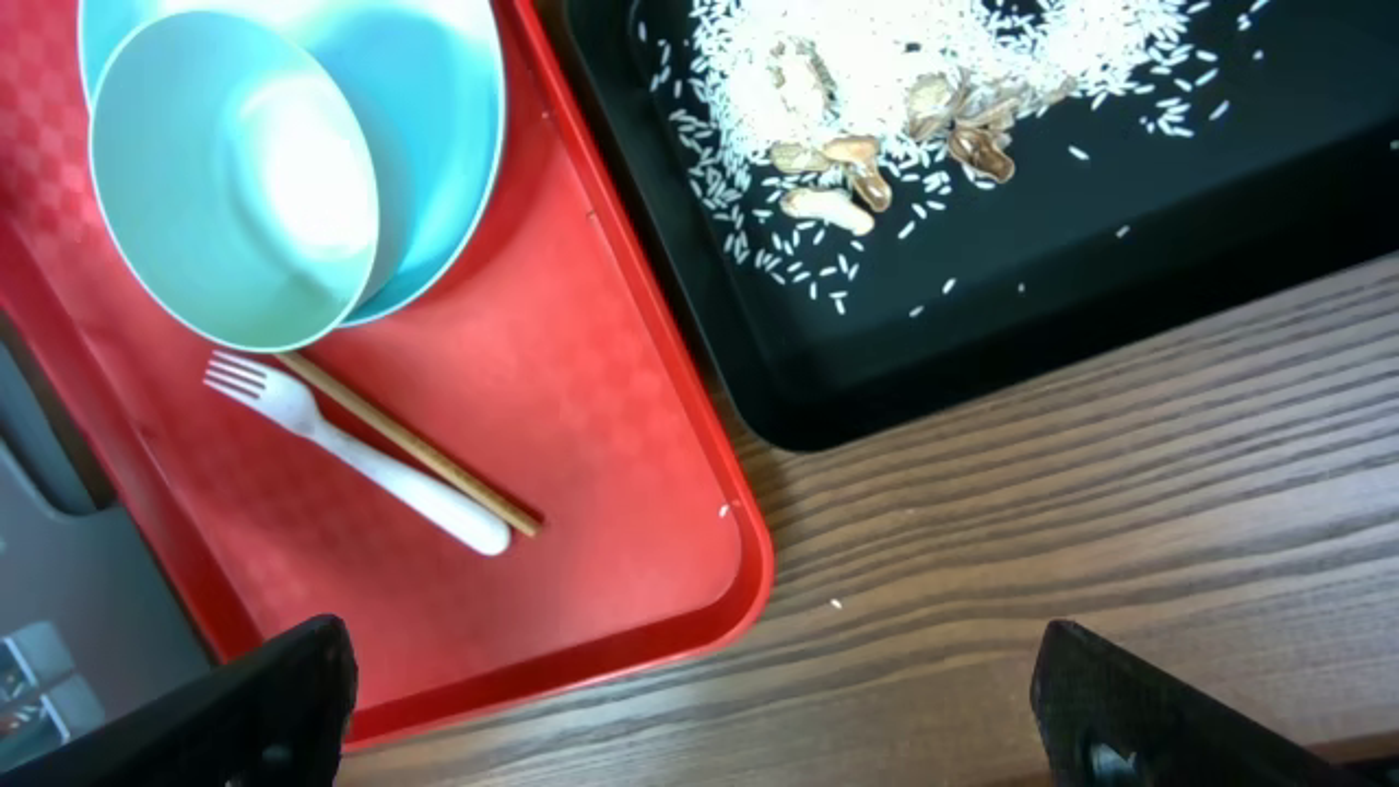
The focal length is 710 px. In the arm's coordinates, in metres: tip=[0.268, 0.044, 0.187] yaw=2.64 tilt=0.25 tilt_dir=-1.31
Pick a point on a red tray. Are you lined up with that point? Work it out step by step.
Red tray: at (532, 368)
Going straight down, the gripper lands at: (782, 359)
Offset right in the picture ≈ -0.106 m
Offset up in the picture ≈ -0.008 m
Picture right, in the arm's axes = (cos(yaw), sin(yaw)) = (cos(2.64), sin(2.64)) = (-0.877, 0.481)
Picture up, in the arm's axes = (-sin(yaw), cos(yaw)) = (-0.481, -0.877)
Move = offset right · picture right + offset up · picture up = -0.106 · (-0.877, 0.481) + (-0.008) · (-0.481, -0.877) = (0.097, -0.044) m
Goal = tip + move = (0.268, 0.044) + (0.097, -0.044) = (0.365, 0.000) m
Distance to move = √(0.097² + (-0.044)²) = 0.107 m
Lined up (within 0.02 m)? 0.107 ≥ 0.02, so no
